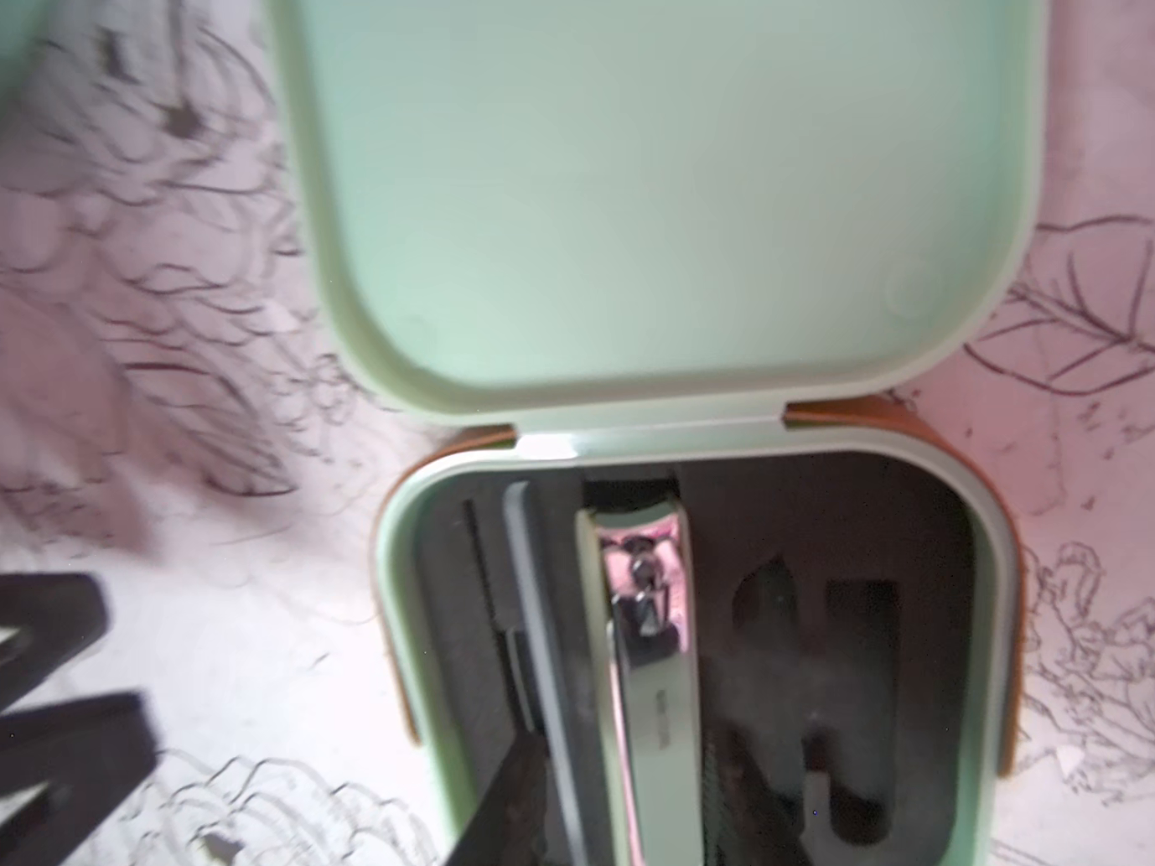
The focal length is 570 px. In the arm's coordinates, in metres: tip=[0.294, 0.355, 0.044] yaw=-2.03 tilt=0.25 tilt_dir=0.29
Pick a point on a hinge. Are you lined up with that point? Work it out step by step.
Hinge: pixel (651, 431)
Going straight down, the gripper lands at: (636, 729)
Error right in the picture ~ 0.001 m
Error up in the picture ~ 0.052 m
Picture right, in the arm's axes = (cos(yaw), sin(yaw)) = (cos(-2.03), sin(-2.03)) = (-0.443, -0.896)
Picture up, in the arm's axes = (-sin(yaw), cos(yaw)) = (0.896, -0.443)
Move = error right * picture right + error up * picture up = 0.001 * (-0.443, -0.896) + 0.052 * (0.896, -0.443) = (0.046, -0.024) m
Target = tip + move = (0.294, 0.355) + (0.046, -0.024) = (0.340, 0.331) m
Distance to move = sqrt(0.046**2 + (-0.024)**2) = 0.052 m
Lined up (within 0.02 m)? 0.052 >= 0.02, so no
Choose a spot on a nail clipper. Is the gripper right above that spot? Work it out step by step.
Nail clipper: pixel (647, 692)
Going straight down, the gripper lands at: (636, 729)
Error right in the picture ~ 0.002 m
Error up in the picture ~ 0.007 m
Picture right, in the arm's axes = (cos(yaw), sin(yaw)) = (cos(-2.03), sin(-2.03)) = (-0.443, -0.896)
Picture up, in the arm's axes = (-sin(yaw), cos(yaw)) = (0.896, -0.443)
Move = error right * picture right + error up * picture up = 0.002 * (-0.443, -0.896) + 0.007 * (0.896, -0.443) = (0.005, -0.005) m
Target = tip + move = (0.294, 0.355) + (0.005, -0.005) = (0.299, 0.350) m
Distance to move = sqrt(0.005**2 + (-0.005)**2) = 0.007 m
Lined up (within 0.02 m)? 0.007 < 0.02, so yes
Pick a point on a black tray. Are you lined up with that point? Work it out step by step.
Black tray: pixel (934, 579)
Going straight down, the gripper lands at: (636, 729)
Error right in the picture ~ 0.048 m
Error up in the picture ~ 0.028 m
Picture right, in the arm's axes = (cos(yaw), sin(yaw)) = (cos(-2.03), sin(-2.03)) = (-0.443, -0.896)
Picture up, in the arm's axes = (-sin(yaw), cos(yaw)) = (0.896, -0.443)
Move = error right * picture right + error up * picture up = 0.048 * (-0.443, -0.896) + 0.028 * (0.896, -0.443) = (0.004, -0.055) m
Target = tip + move = (0.294, 0.355) + (0.004, -0.055) = (0.298, 0.300) m
Distance to move = sqrt(0.004**2 + (-0.055)**2) = 0.055 m
Lined up (within 0.02 m)? 0.055 >= 0.02, so no
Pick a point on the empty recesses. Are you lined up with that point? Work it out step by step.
Empty recesses: pixel (861, 649)
Going straight down, the gripper lands at: (636, 729)
Error right in the picture ~ 0.039 m
Error up in the picture ~ 0.015 m
Picture right, in the arm's axes = (cos(yaw), sin(yaw)) = (cos(-2.03), sin(-2.03)) = (-0.443, -0.896)
Picture up, in the arm's axes = (-sin(yaw), cos(yaw)) = (0.896, -0.443)
Move = error right * picture right + error up * picture up = 0.039 * (-0.443, -0.896) + 0.015 * (0.896, -0.443) = (-0.004, -0.042) m
Target = tip + move = (0.294, 0.355) + (-0.004, -0.042) = (0.290, 0.313) m
Distance to move = sqrt((-0.004)**2 + (-0.042)**2) = 0.042 m
Lined up (within 0.02 m)? 0.042 >= 0.02, so no
